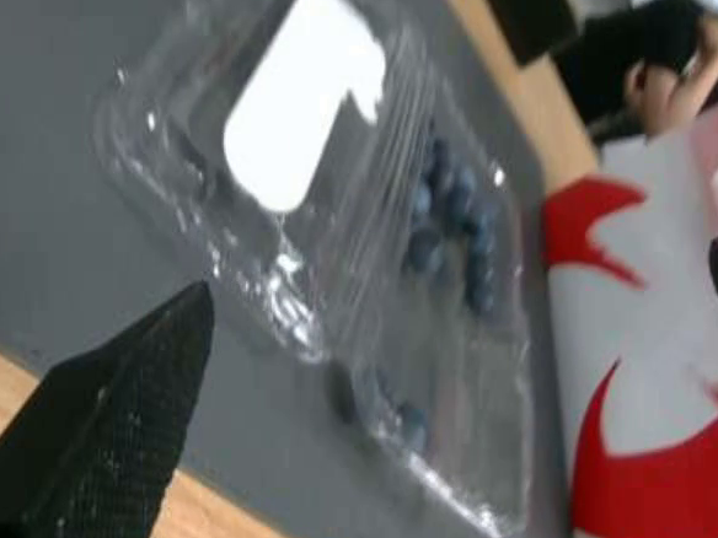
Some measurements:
Of point (378, 151) and the container @ (335, 210), which has the smaller depth? Format: JSON
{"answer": "container @ (335, 210)"}

Of point (65, 533) and point (496, 355), which has the smaller depth? Format: JSON
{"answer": "point (65, 533)"}

Of point (650, 428) and point (75, 291), which has the smaller depth? Format: JSON
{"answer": "point (75, 291)"}

Is point (204, 26) nearer than 4 inches to the camera or not? Format: JSON
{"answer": false}

Point (391, 374): more than 6 inches from the lens or not? Format: JSON
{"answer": true}

